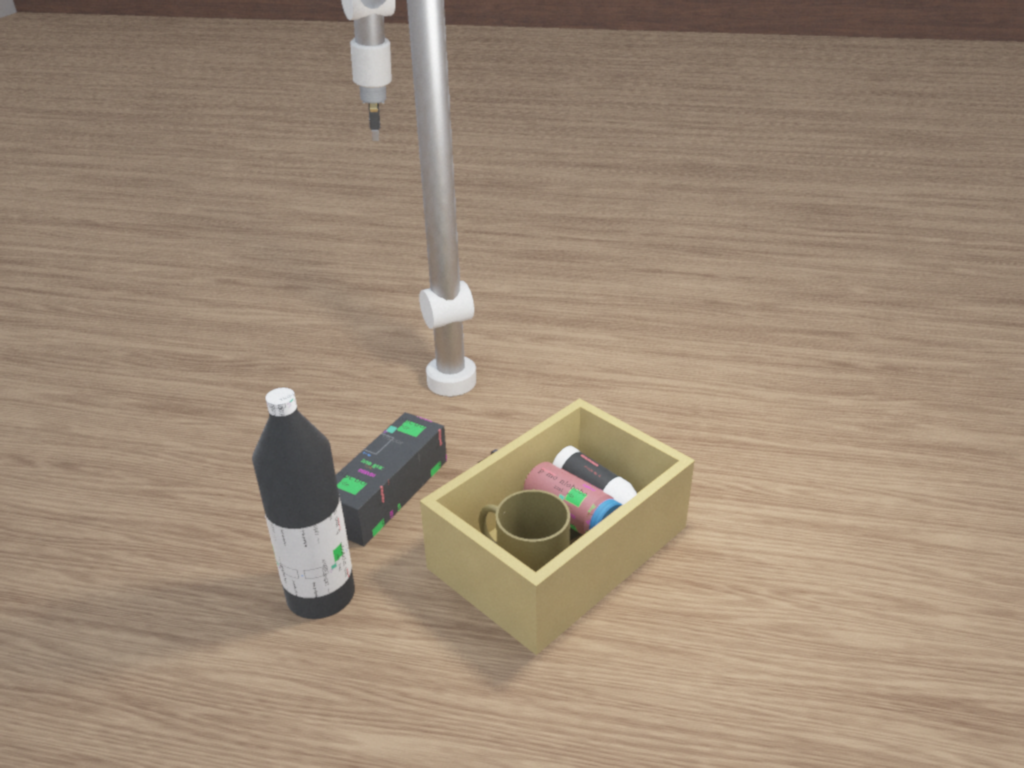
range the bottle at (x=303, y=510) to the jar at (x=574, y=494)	35 cm
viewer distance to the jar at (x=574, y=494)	114 cm
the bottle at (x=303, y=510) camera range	99 cm
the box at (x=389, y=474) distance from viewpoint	121 cm
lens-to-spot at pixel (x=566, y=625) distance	107 cm
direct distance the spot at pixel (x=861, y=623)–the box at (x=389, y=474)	63 cm
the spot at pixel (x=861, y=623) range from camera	107 cm
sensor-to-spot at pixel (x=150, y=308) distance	174 cm
